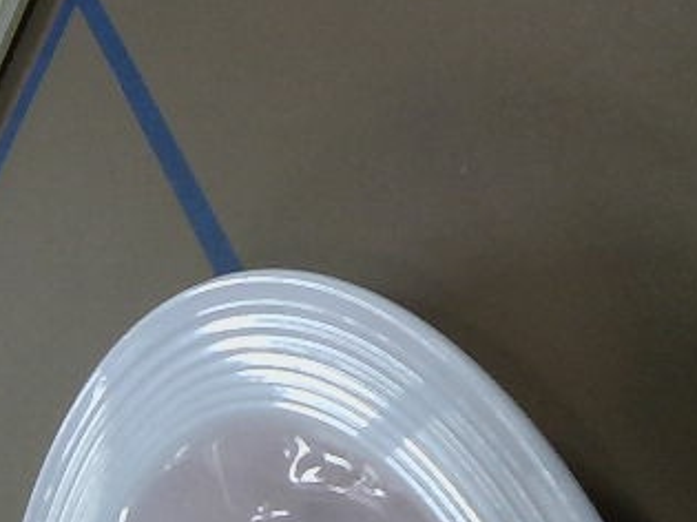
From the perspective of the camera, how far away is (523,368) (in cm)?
20.8

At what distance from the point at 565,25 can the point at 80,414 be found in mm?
154

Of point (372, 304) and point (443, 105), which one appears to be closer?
point (372, 304)

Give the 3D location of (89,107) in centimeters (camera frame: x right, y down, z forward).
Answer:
(-8.9, -5.3, 35.9)

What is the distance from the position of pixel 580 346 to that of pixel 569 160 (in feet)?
0.122

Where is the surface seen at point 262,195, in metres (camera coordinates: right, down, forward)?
(-0.023, -0.018, 0.280)

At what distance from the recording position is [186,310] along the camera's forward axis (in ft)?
0.767

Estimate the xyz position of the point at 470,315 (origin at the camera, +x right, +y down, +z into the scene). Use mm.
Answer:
(26, 12, 220)

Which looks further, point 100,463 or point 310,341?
point 100,463

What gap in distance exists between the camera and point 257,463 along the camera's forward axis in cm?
22.6

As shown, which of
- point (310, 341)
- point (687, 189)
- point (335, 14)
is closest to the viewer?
point (687, 189)

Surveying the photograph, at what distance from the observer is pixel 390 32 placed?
0.246 m

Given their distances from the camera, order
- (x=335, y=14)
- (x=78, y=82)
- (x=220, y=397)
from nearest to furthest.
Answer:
(x=220, y=397), (x=335, y=14), (x=78, y=82)

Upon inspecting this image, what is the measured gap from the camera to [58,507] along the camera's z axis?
0.903 feet

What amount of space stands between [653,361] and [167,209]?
17.5 centimetres

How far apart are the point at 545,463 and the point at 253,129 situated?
157 mm

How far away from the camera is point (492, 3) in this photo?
0.725ft

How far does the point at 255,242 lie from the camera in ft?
0.920

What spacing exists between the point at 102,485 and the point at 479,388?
131mm

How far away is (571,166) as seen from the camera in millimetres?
202

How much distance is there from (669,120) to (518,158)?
0.037m

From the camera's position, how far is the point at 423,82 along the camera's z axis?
0.236 metres

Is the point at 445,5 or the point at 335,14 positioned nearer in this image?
the point at 445,5
